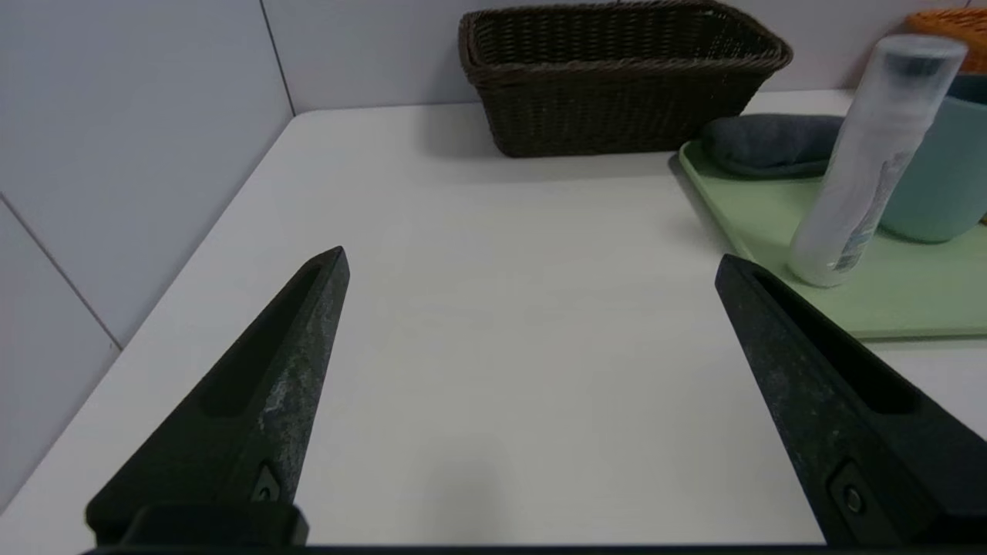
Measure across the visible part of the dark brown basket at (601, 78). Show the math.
Real span ≈ 25.9 cm
Edge pixels: (473, 84), (777, 69)
Span in the image = √((777 − 473)² + (84 − 69)²) = 304 px
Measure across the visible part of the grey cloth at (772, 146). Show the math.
Real span ≈ 5.3 cm
Edge pixels: (772, 114), (772, 176)
Span in the image = 176 − 114 = 62 px
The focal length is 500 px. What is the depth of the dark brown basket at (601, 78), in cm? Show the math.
Distance from the camera = focal length × real span / span in the image = 500 × 25.9 / 304 = 42.6 cm
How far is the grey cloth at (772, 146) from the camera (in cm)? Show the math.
Distance from the camera = focal length × real span / span in the image = 500 × 5.3 / 62 = 42.7 cm
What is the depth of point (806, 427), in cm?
8.9
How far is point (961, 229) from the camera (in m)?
0.357
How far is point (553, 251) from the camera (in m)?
0.386
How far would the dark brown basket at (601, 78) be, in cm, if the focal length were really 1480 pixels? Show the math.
Distance from the camera = focal length × real span / span in the image = 1480 × 25.9 / 304 = 126.1 cm
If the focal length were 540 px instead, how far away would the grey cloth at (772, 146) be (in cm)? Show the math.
Distance from the camera = focal length × real span / span in the image = 540 × 5.3 / 62 = 46.2 cm
